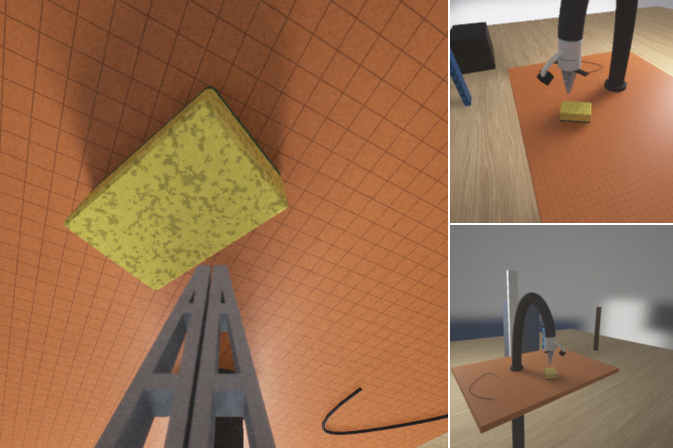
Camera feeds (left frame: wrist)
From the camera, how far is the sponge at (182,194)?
~14.5 cm.

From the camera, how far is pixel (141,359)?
~29.6 cm.

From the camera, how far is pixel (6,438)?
~40.9 cm.

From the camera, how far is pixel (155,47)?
~14.3 cm.

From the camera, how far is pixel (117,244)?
~16.4 cm.

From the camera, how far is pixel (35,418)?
~37.3 cm.

